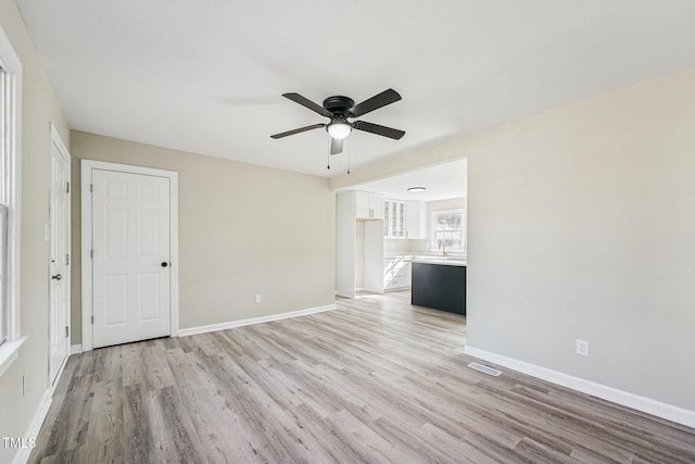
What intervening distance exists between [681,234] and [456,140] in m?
2.04

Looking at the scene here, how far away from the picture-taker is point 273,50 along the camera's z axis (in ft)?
6.25

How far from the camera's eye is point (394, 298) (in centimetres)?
656

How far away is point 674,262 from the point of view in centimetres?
213

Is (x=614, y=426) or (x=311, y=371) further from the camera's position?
(x=311, y=371)

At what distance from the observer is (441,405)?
2295 mm

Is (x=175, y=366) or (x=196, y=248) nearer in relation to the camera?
(x=175, y=366)

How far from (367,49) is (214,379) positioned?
2.92m

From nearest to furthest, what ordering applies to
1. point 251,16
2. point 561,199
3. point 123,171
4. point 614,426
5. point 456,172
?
1. point 251,16
2. point 614,426
3. point 561,199
4. point 123,171
5. point 456,172

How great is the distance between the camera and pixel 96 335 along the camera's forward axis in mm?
3420

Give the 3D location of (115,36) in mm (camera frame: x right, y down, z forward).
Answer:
(-1376, -1160, 1795)

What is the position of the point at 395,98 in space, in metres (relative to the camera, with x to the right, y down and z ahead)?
(0.32, -0.88, 1.98)

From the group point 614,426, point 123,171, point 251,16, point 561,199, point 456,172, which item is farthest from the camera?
point 456,172

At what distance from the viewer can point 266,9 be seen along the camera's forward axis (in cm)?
159

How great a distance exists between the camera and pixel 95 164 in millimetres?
3426

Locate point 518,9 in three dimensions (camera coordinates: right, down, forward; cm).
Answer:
(89, -116, 157)

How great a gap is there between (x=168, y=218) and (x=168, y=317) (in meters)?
1.27

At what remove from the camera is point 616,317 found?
7.78 ft

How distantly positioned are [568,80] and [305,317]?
14.3ft

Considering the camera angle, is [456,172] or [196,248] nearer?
[196,248]

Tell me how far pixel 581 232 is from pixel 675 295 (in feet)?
2.30

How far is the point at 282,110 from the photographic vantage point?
2.74m

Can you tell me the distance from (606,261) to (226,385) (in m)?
3.32
